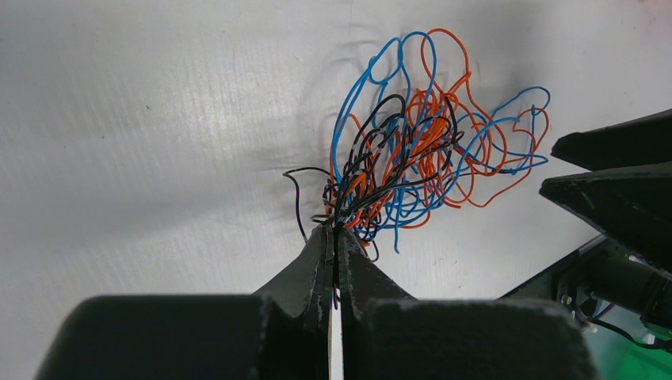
Operator: what depth is the spot at pixel (590, 210) at
Report lengths in cm.
Robot: 20.5
Operator: Let me check the distance from the spot at pixel (230, 243) to the spot at pixel (6, 134). Report lengths in cm.
Robot: 11.2
Operator: Compute the depth of the spot at pixel (639, 138) in camera coordinates. Report lengths in cm.
Robot: 24.3
Operator: What's the range from the camera to the spot at pixel (22, 280)? Report lengths in cm.
Robot: 15.9
Operator: What's nearer the camera in this picture, the spot at pixel (230, 243) or the spot at pixel (142, 35)?
Robot: spot at pixel (142, 35)
